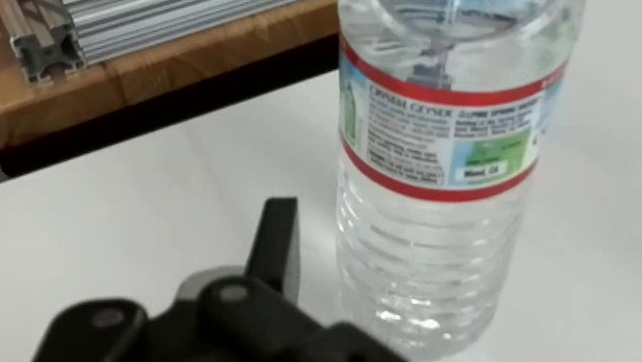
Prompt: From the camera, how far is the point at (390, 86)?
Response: Roughly 18 cm.

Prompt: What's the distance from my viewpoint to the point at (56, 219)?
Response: Roughly 33 cm.

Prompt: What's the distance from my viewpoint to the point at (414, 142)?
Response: Roughly 19 cm.

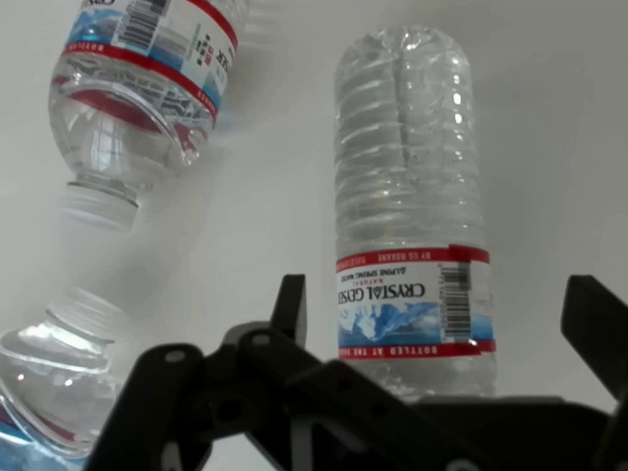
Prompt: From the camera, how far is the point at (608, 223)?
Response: Roughly 24 cm.

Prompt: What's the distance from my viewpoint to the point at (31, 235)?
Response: Roughly 24 cm.

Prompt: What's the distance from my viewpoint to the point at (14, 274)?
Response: Roughly 23 cm.

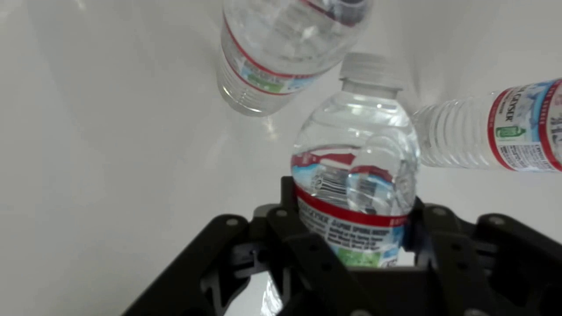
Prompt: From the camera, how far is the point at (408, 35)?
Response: Roughly 32 cm.

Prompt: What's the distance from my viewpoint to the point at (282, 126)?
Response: Roughly 29 cm.

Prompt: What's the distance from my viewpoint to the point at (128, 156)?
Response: Roughly 26 cm.

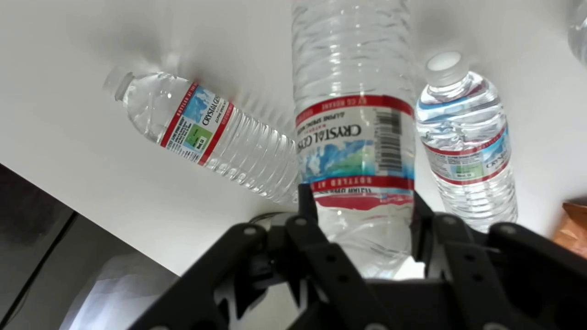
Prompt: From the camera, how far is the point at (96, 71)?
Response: Roughly 32 cm.

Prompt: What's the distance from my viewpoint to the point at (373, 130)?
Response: Roughly 15 cm.

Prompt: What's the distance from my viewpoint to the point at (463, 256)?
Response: Roughly 10 cm.

